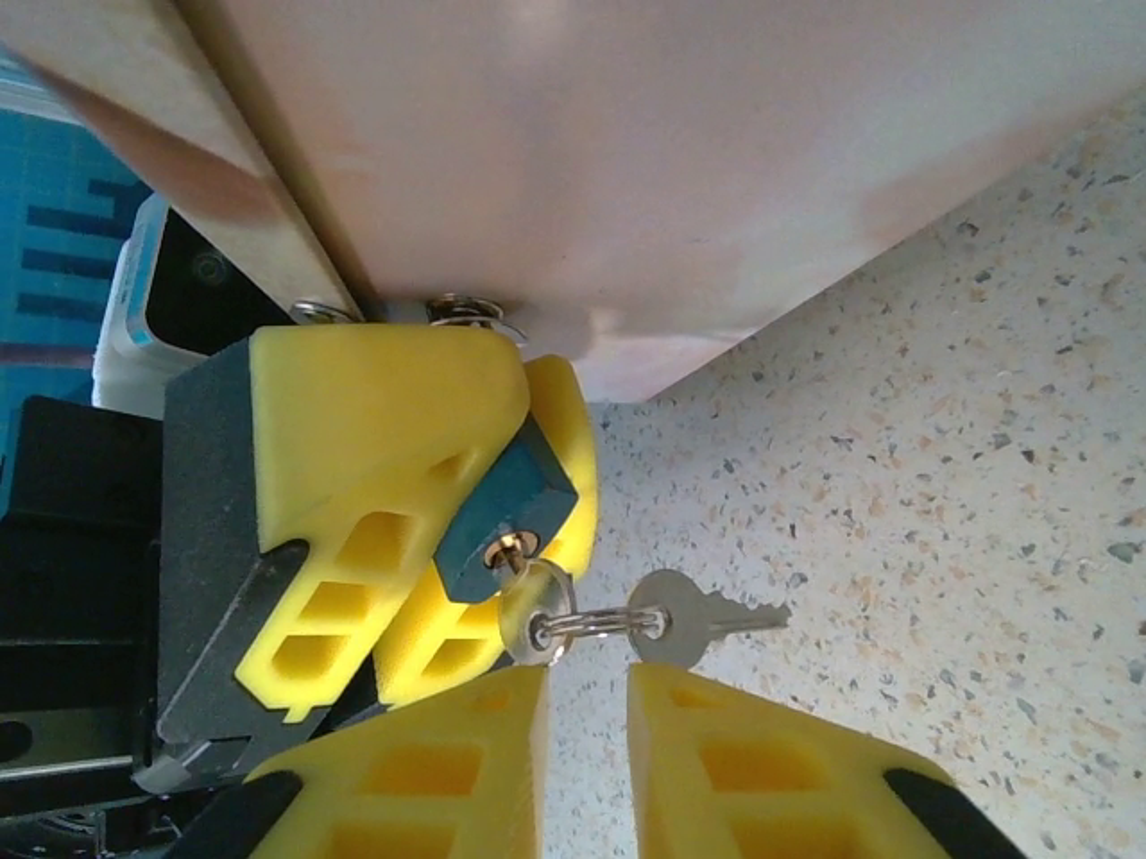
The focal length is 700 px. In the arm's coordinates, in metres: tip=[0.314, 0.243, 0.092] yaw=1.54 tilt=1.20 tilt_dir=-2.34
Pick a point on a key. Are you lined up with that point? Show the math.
Key: pixel (520, 618)
Spot straight below the gripper: (977, 662)
Gap right in the picture ≈ -0.007 m
Gap up in the picture ≈ 0.010 m
Picture right, in the arm's axes = (cos(yaw), sin(yaw)) = (cos(1.54), sin(1.54)) = (0.031, 1.000)
Picture up, in the arm's axes = (-sin(yaw), cos(yaw)) = (-1.000, 0.031)
Move = gap right × picture right + gap up × picture up = -0.007 × (0.031, 1.000) + 0.010 × (-1.000, 0.031) = (-0.010, -0.007) m
New position = tip + move = (0.314, 0.243) + (-0.010, -0.007) = (0.304, 0.236) m
Distance to move = √((-0.010)² + (-0.007)²) = 0.012 m
Lined up (within 0.02 m)? 0.012 < 0.02, so yes
